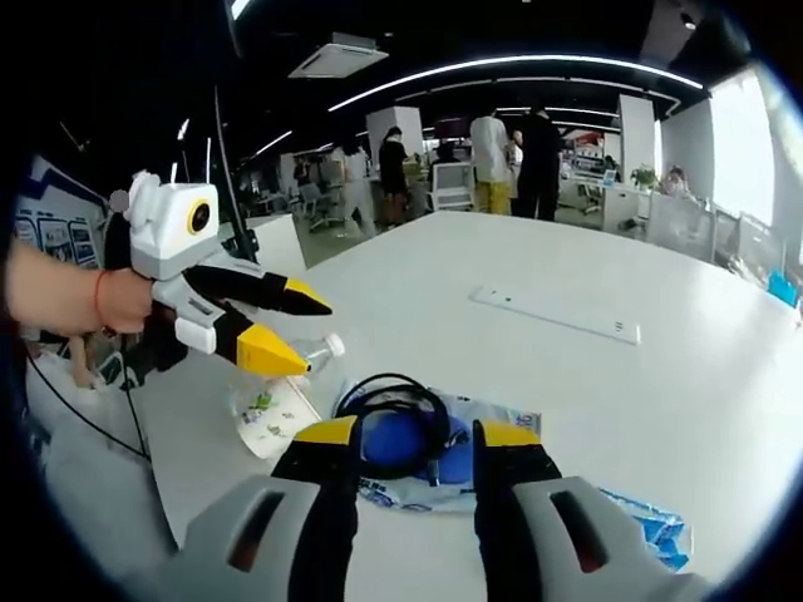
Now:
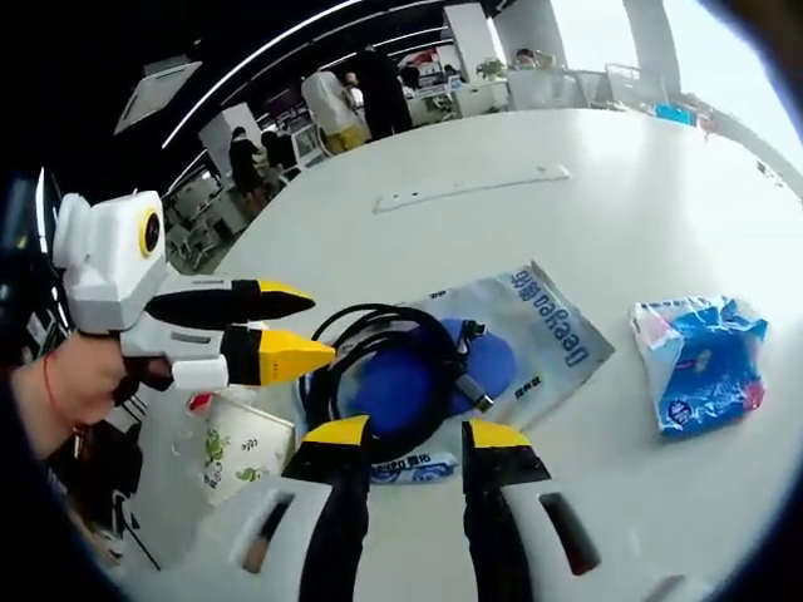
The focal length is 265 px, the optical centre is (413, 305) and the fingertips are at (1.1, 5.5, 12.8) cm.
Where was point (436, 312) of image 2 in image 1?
[452, 410]
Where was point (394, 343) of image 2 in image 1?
[411, 412]
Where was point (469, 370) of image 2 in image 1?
[445, 459]
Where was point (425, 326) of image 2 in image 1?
[437, 414]
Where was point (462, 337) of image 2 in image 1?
[455, 437]
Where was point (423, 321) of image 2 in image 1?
[438, 410]
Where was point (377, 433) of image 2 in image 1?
[368, 457]
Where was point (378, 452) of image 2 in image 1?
[367, 469]
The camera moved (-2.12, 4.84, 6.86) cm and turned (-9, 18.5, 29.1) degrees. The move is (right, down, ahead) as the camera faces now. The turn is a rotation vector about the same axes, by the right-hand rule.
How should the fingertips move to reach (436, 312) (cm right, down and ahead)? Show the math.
Match in image 1: (452, 410)
Lens distortion: too large to triangulate
Estimated depth ≈ 20.0 cm
Right of the camera = (x − centre x) × depth ÷ focal length = (436 − 413) × 20.0 ÷ 265 = 1.7 cm
Down from the camera = (y − centre y) × depth ÷ focal length = (312 − 305) × 20.0 ÷ 265 = 0.5 cm
Offset = (right, down, depth) − fingertips = (1.7, 0.5, 20.0) − (1.1, 5.5, 12.8) = (0.6, -5.0, 7.2) cm
Is that point where the fingertips would close? no
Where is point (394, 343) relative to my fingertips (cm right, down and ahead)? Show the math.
Match in image 1: (411, 412)
Lens distortion: too large to triangulate
Estimated depth ≈ 18.5 cm
Right of the camera = (x − centre x) × depth ÷ focal length = (394 − 413) × 18.5 ÷ 265 = -1.3 cm
Down from the camera = (y − centre y) × depth ÷ focal length = (343 − 305) × 18.5 ÷ 265 = 2.7 cm
Offset = (right, down, depth) − fingertips = (-1.3, 2.7, 18.5) − (1.1, 5.5, 12.8) = (-2.4, -2.8, 5.7) cm
Is that point where the fingertips would close? no
